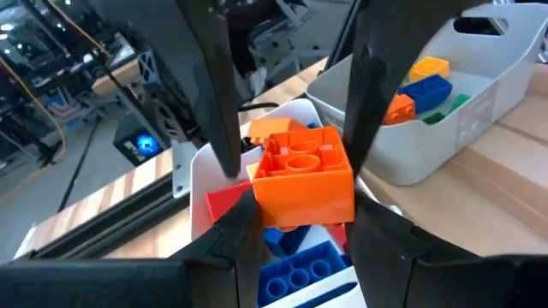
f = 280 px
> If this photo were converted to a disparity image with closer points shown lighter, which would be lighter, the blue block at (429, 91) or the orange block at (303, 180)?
The orange block
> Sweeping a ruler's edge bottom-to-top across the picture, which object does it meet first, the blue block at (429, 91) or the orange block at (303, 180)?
The orange block
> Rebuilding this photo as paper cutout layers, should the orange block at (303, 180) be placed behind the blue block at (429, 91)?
No
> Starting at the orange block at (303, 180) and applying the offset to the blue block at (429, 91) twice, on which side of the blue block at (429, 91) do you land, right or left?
Right
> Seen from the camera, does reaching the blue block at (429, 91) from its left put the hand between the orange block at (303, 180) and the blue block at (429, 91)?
Yes
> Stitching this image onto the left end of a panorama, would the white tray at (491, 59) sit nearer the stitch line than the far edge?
Yes
